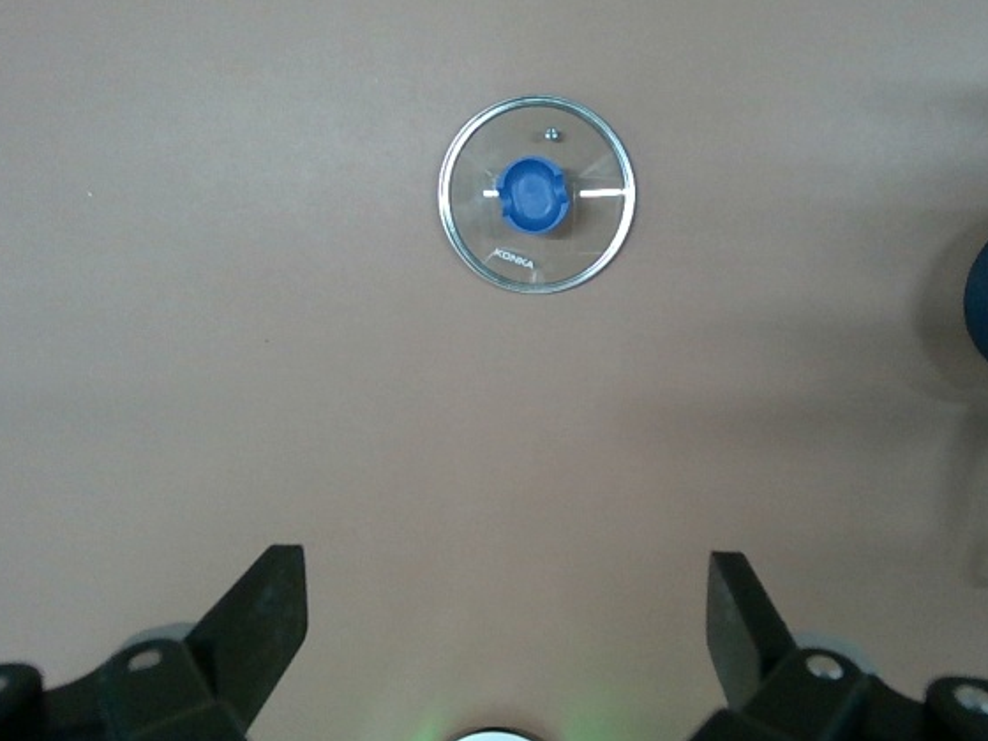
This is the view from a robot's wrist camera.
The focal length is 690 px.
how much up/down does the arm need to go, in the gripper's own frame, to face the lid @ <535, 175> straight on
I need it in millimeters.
up by 154 mm
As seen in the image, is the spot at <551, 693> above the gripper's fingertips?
no
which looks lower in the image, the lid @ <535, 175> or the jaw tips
the jaw tips
